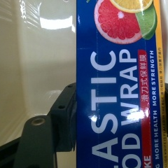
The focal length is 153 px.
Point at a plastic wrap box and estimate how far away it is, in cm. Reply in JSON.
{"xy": [117, 87], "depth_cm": 8.6}
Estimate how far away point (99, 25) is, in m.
0.089
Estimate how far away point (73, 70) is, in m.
0.249
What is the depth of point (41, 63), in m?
0.237
